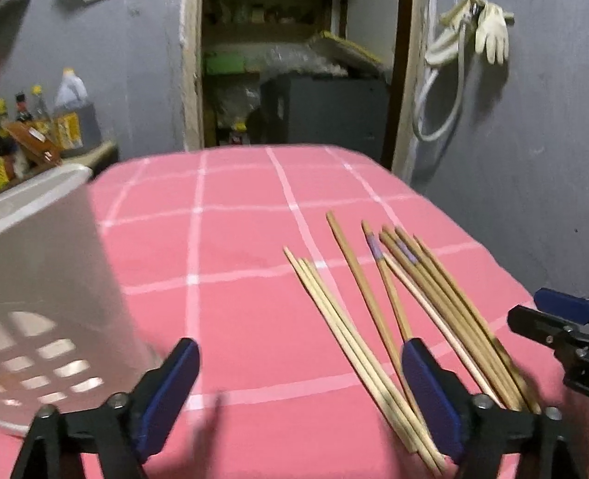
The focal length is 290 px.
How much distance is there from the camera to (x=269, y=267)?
234 millimetres

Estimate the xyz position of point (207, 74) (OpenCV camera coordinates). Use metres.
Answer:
(-0.580, -1.115, 1.607)

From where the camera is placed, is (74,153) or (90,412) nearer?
(90,412)

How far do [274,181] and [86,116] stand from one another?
0.60 m

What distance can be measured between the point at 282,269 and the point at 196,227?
0.338ft

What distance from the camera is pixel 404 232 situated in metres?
0.29

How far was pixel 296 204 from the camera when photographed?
0.32 meters

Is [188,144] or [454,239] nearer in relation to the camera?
[454,239]

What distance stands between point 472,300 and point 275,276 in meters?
0.17

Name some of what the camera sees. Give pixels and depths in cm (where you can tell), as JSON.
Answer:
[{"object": "white perforated utensil holder", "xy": [19, 277]}, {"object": "open doorway", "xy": [296, 68], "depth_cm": 111.6}, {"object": "pink checked tablecloth", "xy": [241, 240], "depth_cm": 26.0}, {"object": "hose", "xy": [461, 54], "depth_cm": 59.7}]

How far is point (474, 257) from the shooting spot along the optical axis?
264mm

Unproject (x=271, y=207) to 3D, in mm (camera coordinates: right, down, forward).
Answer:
(-25, -36, 313)

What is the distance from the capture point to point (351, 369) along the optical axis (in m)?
0.16

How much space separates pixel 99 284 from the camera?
89mm

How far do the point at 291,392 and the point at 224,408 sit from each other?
4.0cm

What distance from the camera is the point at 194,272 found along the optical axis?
224 mm

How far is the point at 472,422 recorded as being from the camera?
0.06m

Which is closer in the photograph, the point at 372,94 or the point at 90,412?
the point at 90,412
